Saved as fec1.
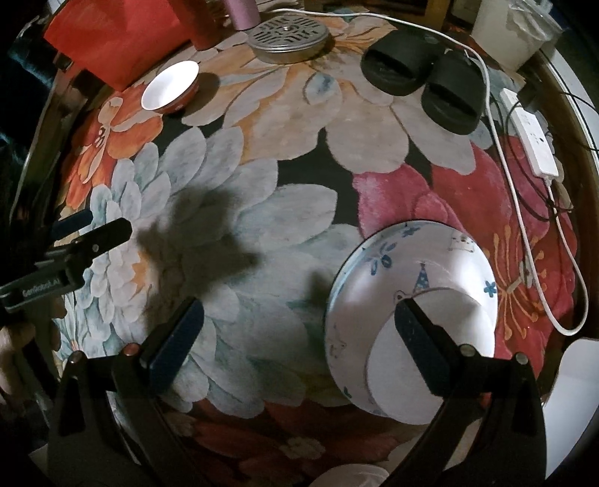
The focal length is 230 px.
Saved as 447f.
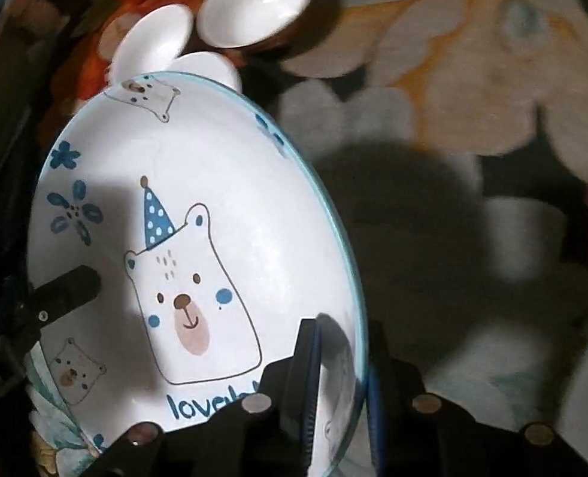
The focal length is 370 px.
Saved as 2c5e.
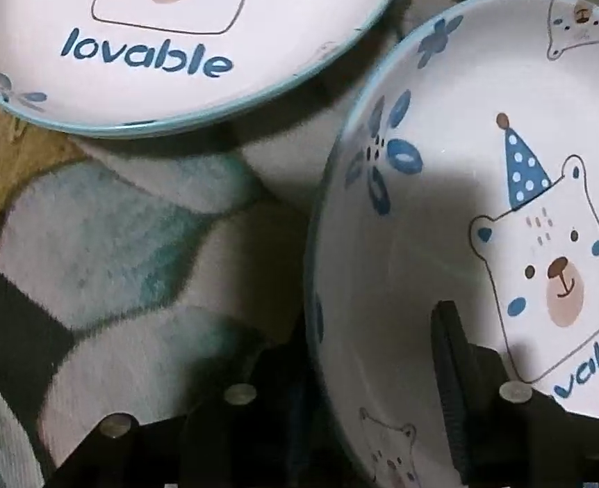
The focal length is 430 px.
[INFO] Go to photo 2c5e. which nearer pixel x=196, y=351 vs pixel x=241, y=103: pixel x=241, y=103
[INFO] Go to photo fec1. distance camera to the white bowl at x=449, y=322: 0.136 m
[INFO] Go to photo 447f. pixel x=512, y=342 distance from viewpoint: 0.223 m
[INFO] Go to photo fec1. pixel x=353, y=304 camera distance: 0.193 m
